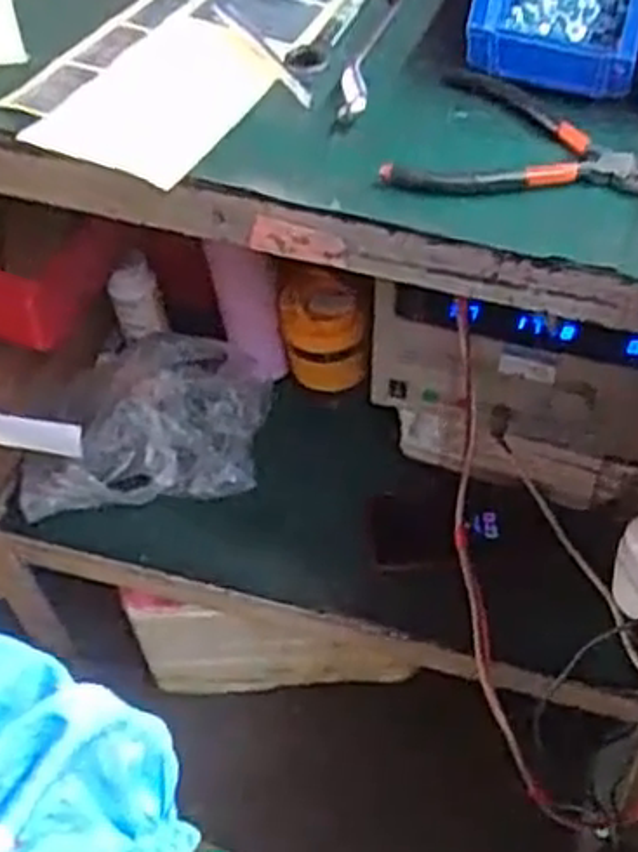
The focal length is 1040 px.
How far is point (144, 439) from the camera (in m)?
0.893
